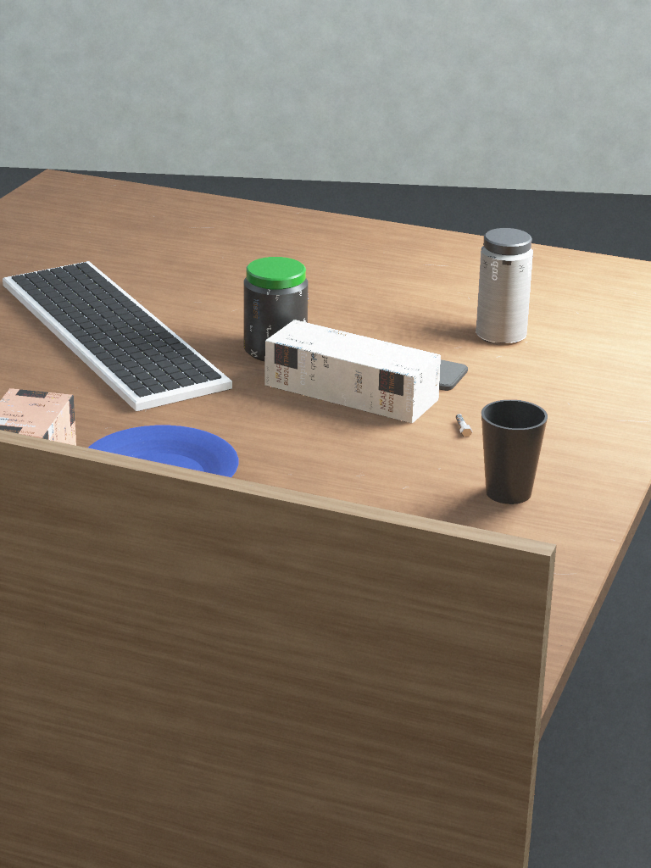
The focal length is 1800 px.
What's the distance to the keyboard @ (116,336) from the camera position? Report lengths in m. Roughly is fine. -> 2.3
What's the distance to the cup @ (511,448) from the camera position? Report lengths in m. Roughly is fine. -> 1.9
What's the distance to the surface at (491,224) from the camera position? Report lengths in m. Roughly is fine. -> 5.1
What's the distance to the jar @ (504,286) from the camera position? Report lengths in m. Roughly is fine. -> 2.3
